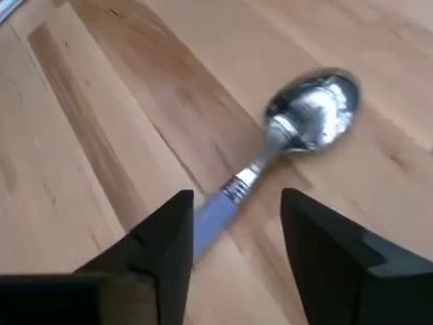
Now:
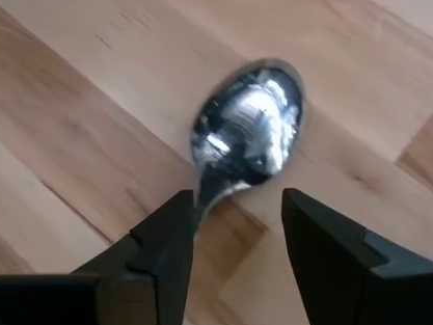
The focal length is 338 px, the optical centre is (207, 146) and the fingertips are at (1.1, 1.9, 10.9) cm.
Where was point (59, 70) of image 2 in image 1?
[184, 56]
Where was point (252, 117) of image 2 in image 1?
[313, 109]
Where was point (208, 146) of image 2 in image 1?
[274, 123]
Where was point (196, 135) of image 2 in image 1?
[266, 115]
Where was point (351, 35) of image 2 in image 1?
[410, 54]
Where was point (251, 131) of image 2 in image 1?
[310, 118]
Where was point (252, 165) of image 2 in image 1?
[306, 141]
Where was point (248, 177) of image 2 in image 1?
[302, 146]
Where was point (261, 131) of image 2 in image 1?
[317, 120]
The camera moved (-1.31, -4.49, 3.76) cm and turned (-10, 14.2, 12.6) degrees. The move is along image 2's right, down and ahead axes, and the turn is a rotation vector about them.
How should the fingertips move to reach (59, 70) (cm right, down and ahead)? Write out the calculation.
Same point in image 1: (184, 56)
Lens distortion: small
Corrected for the turn = (184, 56) rotated by (10, -14.2, -12.6) degrees = (63, 0)
Shift in y = 0 - 70 = -70 px
Pixels from centre = 0 - 146 = -146 px
Depth = (focal length * move down - pixels from centre * move ahead) / shift = (338 * (-4.49) - (-146) * 3.76) / (-70) = (-1517.62 - (-548.96)) / (-70) = -968.66 / (-70) = 13.8 cm
Right of the camera = (x - centre x) * depth / focal length = (59 - 207) * 13.8 / 338 = -6.0 cm
Down from the camera = (y - centre y) * depth / focal length = (70 - 146) * 13.8 / 338 = -3.1 cm
Offset = (right, down, depth) - fingertips = (-6.0, -3.1, 13.8) - (1.1, 1.9, 10.9) = (-7.1, -5.0, 2.9) cm
Between the fingers? no
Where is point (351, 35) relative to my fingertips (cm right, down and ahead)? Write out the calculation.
Same point in image 1: (410, 54)
Lens distortion: small
Corrected for the turn = (410, 54) rotated by (10, -14.2, -12.6) degrees = (290, -33)
Shift in y = -33 - 35 = -68 px
Pixels from centre = -33 - 146 = -179 px
Depth = (focal length * move down - pixels from centre * move ahead) / shift = (338 * (-4.49) - (-179) * 3.76) / (-68) = (-1517.62 - (-673.04)) / (-68) = -844.58 / (-68) = 12.4 cm
Right of the camera = (x - centre x) * depth / focal length = (351 - 207) * 12.4 / 338 = 5.3 cm
Down from the camera = (y - centre y) * depth / focal length = (35 - 146) * 12.4 / 338 = -4.1 cm
Offset = (right, down, depth) - fingertips = (5.3, -4.1, 12.4) - (1.1, 1.9, 10.9) = (4.2, -6.0, 1.5) cm
Between the fingers? no
